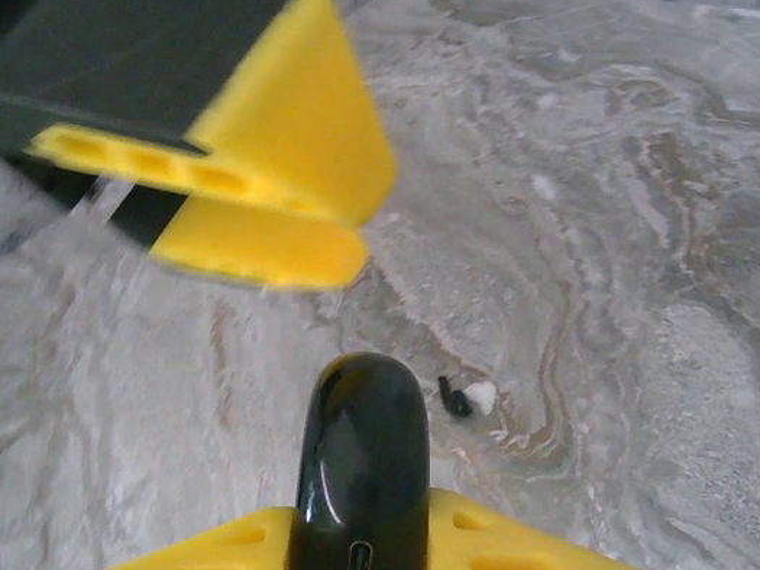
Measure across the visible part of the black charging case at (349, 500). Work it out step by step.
Actual span ≈ 1.9 cm
Edges: (297, 496), (427, 507)
Apparent span = √((427 - 297)² + (507 - 496)²) = 130 px
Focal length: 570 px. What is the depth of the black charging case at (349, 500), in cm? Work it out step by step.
Distance = focal length · actual span / apparent span = 570 · 1.9 / 130 = 8.3 cm
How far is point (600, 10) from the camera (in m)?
0.542
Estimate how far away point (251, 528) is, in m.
0.081
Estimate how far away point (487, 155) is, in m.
0.459
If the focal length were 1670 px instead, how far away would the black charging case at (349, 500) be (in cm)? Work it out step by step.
Distance = focal length · actual span / apparent span = 1670 · 1.9 / 130 = 24.4 cm
